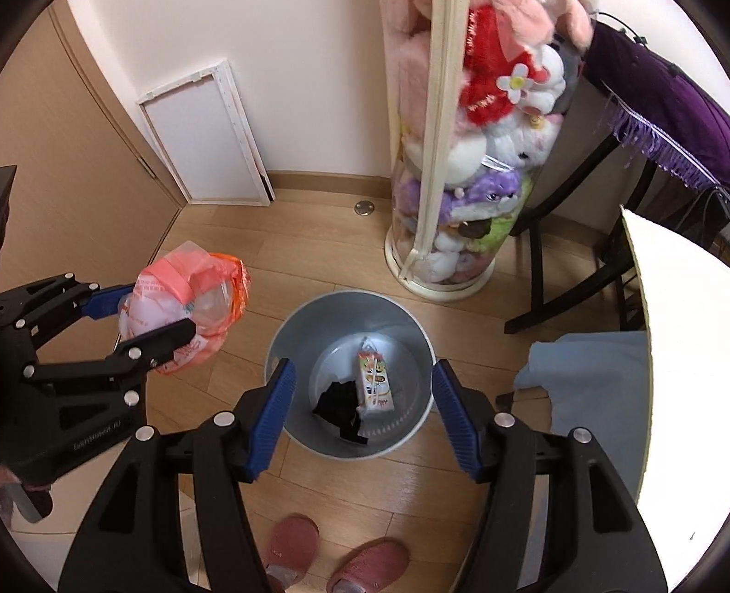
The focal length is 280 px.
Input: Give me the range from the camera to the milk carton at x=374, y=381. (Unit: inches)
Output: 21 in.
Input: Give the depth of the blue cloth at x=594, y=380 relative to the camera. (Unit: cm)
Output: Estimated at 21 cm.
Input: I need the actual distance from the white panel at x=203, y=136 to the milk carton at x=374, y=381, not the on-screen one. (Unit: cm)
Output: My estimate is 81 cm.
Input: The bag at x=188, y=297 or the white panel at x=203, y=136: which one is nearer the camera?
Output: The bag is the nearer one.
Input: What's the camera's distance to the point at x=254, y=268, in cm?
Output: It's roughly 76 cm from the lens.
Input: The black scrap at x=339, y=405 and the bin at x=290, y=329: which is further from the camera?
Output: It would be the black scrap.
